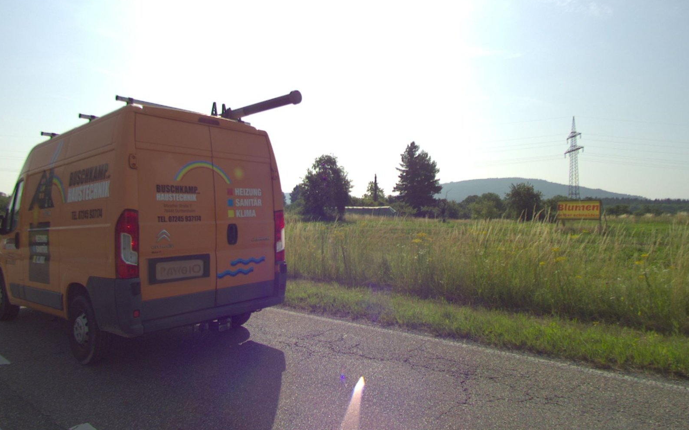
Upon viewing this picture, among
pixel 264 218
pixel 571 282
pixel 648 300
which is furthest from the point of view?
pixel 571 282

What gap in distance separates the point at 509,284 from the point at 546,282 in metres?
0.49

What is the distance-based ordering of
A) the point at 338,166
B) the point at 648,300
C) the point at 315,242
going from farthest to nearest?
1. the point at 648,300
2. the point at 338,166
3. the point at 315,242

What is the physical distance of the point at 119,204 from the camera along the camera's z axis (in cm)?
363

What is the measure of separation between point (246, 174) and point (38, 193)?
10.6 ft

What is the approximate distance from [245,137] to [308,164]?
2.60 feet

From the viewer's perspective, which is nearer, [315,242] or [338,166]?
[315,242]

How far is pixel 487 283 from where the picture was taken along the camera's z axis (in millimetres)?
7195

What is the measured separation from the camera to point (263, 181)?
3.60 m

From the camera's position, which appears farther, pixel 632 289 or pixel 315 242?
pixel 632 289

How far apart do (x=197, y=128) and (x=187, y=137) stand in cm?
10

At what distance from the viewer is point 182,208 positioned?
3.04 m

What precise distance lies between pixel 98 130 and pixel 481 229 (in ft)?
19.3

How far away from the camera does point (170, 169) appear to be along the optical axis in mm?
3198

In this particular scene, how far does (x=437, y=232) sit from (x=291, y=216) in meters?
4.00

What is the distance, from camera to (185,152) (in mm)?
3083

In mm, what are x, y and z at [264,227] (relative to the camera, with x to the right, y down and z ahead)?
(-672, 103, 3589)

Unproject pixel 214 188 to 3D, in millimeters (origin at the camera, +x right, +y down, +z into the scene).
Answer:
(-982, -193, 3213)

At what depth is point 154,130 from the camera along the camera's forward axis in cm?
336

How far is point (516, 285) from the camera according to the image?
6.55m

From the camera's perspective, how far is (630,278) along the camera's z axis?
642 cm

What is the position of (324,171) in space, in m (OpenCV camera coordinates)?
(-0.20, -0.42, 4.26)

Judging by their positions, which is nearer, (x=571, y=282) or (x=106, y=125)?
(x=106, y=125)
